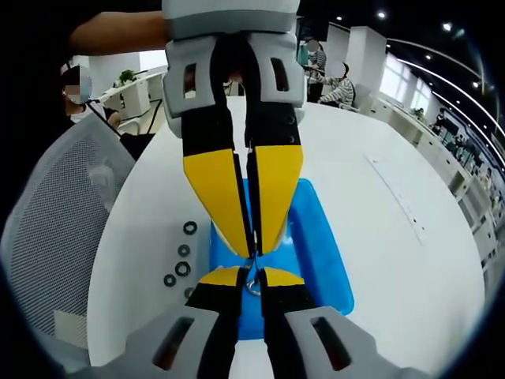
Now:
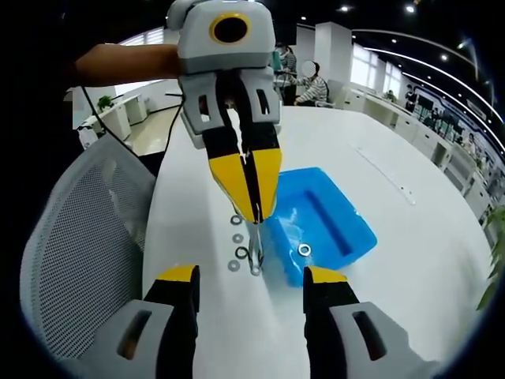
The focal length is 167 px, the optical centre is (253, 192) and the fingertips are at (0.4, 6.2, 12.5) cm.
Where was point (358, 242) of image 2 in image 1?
[333, 301]
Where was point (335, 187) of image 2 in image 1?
[322, 213]
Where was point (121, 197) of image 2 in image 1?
[97, 183]
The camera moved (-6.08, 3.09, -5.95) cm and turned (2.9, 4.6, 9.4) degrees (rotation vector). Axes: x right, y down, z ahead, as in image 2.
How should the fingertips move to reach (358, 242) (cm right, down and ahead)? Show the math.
In image 1: (333, 301)
Lens distortion: too large to triangulate
Depth by eye ≈ 19.4 cm
Right of the camera ≈ 14.7 cm
Down from the camera ≈ 7.0 cm
From the fingertips = (right, down, depth) - fingertips = (14.7, 7.0, 19.4) - (0.4, 6.2, 12.5) = (14.3, 0.8, 6.9) cm
Between the fingers? no
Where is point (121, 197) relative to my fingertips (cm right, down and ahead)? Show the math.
In image 1: (97, 183)
Lens distortion: too large to triangulate
Depth by eye ≈ 23.2 cm
Right of the camera ≈ -23.8 cm
Down from the camera ≈ 0.7 cm
From the fingertips = (right, down, depth) - fingertips = (-23.8, 0.7, 23.2) - (0.4, 6.2, 12.5) = (-24.2, -5.5, 10.7) cm
Between the fingers? no
